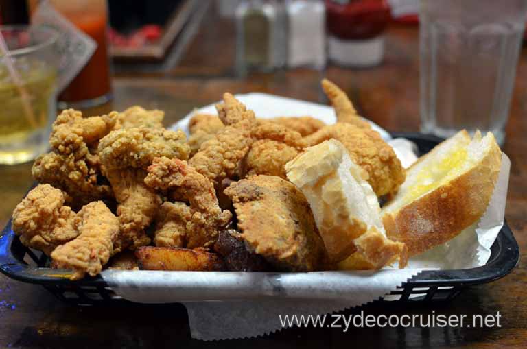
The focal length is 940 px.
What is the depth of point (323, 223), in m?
0.474
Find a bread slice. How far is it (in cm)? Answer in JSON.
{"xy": [343, 205], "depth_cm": 46.5}
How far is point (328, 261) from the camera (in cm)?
48.8
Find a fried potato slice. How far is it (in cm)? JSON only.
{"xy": [178, 259], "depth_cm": 47.9}
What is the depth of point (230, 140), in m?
0.539
